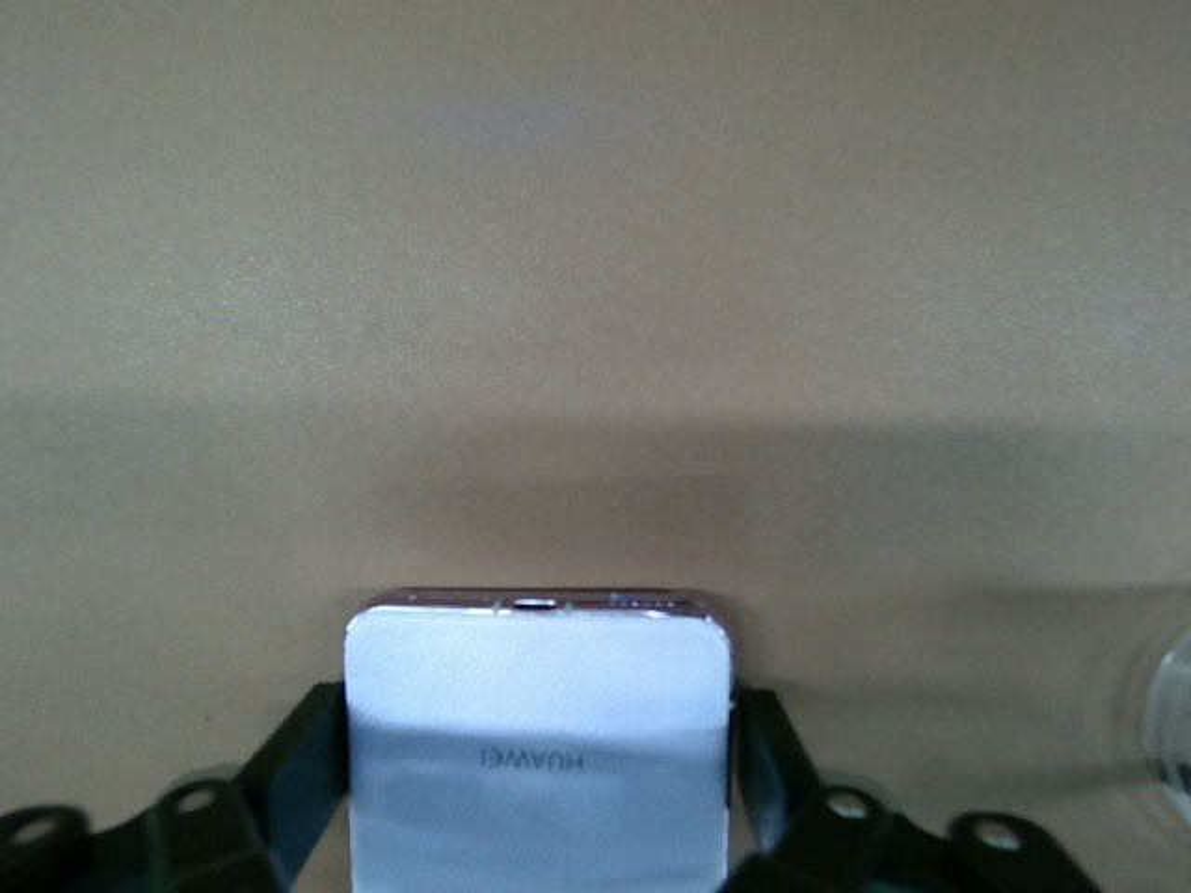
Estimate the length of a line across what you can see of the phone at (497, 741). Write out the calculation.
Real size ≈ 7.4 cm
Endpoints: (350, 741), (728, 741)
Apparent size = 728 - 350 = 378 px
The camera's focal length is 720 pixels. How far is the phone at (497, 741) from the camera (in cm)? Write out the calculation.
Depth = focal length * real size / apparent size = 720 * 7.4 / 378 = 14.1 cm
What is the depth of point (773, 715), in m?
0.136
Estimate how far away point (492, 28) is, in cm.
14.3
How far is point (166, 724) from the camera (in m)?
0.157
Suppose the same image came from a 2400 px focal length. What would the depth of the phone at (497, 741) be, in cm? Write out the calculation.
Depth = focal length * real size / apparent size = 2400 * 7.4 / 378 = 47.0 cm
